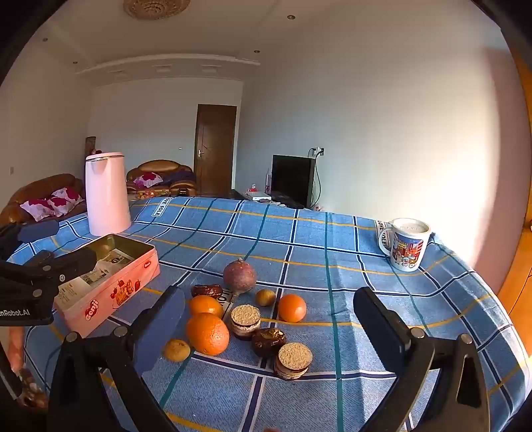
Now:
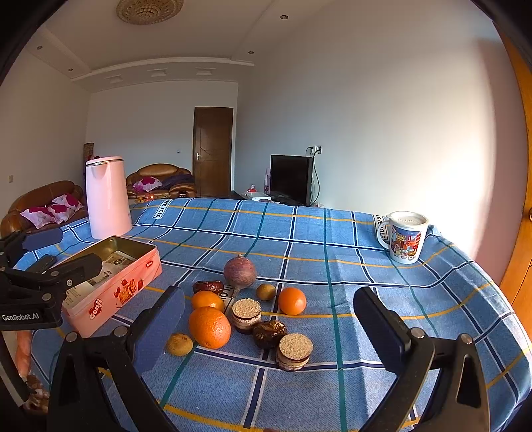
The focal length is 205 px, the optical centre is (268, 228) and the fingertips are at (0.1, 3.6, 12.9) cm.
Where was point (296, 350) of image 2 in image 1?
[295, 360]
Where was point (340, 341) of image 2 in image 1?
[340, 350]
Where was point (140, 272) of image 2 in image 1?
[137, 273]
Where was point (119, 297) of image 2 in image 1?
[116, 298]
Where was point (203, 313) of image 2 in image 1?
[202, 319]
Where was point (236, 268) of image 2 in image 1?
[236, 272]
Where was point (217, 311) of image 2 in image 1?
[216, 318]
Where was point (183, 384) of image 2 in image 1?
[180, 391]
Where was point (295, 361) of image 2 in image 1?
[294, 371]
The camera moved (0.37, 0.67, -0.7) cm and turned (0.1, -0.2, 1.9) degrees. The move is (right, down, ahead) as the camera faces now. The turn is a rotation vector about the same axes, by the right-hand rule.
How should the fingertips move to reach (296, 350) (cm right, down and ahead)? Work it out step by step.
Match in image 1: (295, 360)
Lens distortion: too large to triangulate
Depth ≈ 16.4 cm
Right of the camera ≈ 2.6 cm
Down from the camera ≈ 11.2 cm
Offset = (right, down, depth) - fingertips = (2.6, 11.2, 16.4) - (0.1, 3.6, 12.9) = (2.5, 7.6, 3.5) cm
Would closing now pinch that exact spot? no
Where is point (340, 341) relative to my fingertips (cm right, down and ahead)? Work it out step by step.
Match in image 1: (340, 350)
Lens distortion: too large to triangulate
Depth ≈ 19.7 cm
Right of the camera ≈ 8.3 cm
Down from the camera ≈ 12.8 cm
Offset = (right, down, depth) - fingertips = (8.3, 12.8, 19.7) - (0.1, 3.6, 12.9) = (8.2, 9.2, 6.8) cm
Would closing now pinch that exact spot? no
